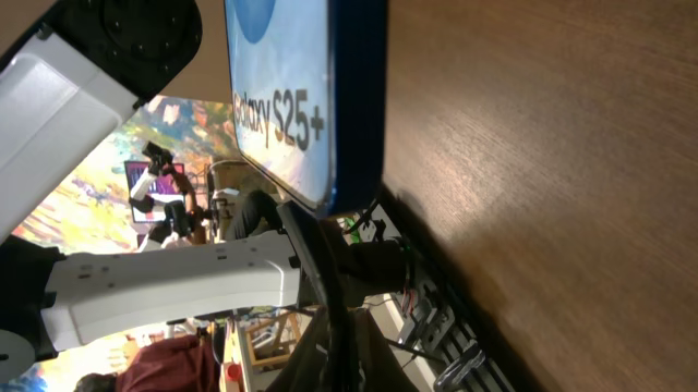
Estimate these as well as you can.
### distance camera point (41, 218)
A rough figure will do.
About 2.3 m

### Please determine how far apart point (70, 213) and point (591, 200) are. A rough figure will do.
About 3.0 m

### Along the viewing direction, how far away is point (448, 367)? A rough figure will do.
About 0.3 m

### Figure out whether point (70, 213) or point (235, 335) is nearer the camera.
Point (235, 335)

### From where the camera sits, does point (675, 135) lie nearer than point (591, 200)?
Yep

